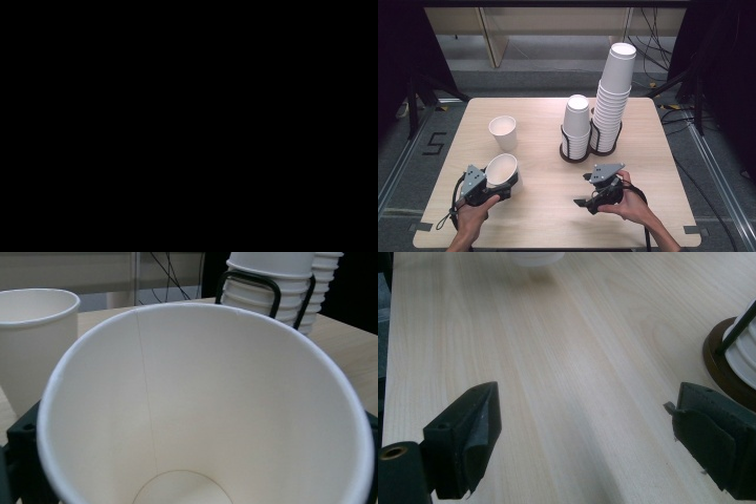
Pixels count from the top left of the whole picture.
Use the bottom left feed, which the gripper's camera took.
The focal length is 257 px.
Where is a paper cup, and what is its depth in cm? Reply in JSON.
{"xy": [204, 409], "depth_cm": 12.4}
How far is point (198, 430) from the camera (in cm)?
13.4
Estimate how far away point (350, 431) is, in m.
0.062
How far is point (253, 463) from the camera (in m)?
0.110
